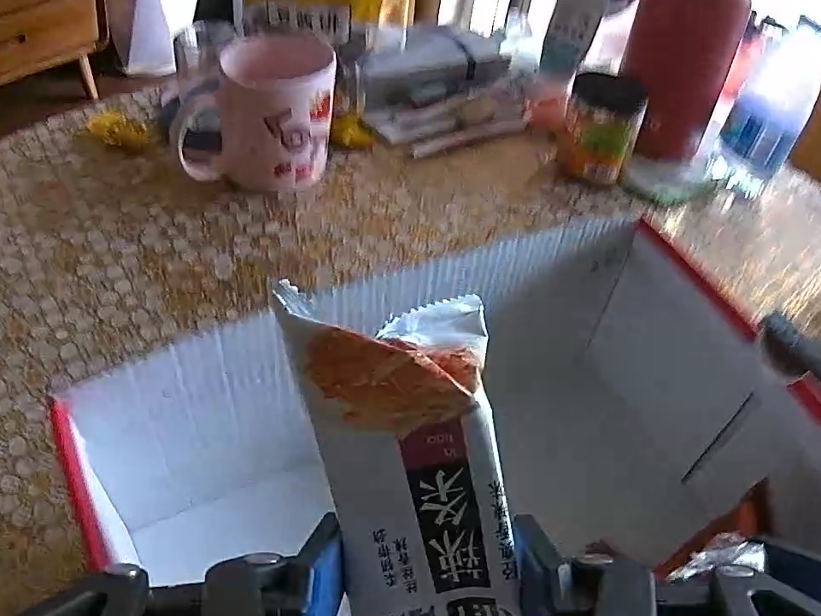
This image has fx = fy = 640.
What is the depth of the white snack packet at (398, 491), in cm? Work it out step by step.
True size: about 3.7 cm
Edges: (332, 501), (502, 477)
Apparent size = sqrt((502 - 332)^2 + (501 - 477)^2) = 172 px
Distance = focal length * true size / apparent size = 640 * 3.7 / 172 = 13.8 cm
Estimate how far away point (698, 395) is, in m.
0.30
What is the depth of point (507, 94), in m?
0.56
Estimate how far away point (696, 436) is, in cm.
31.4
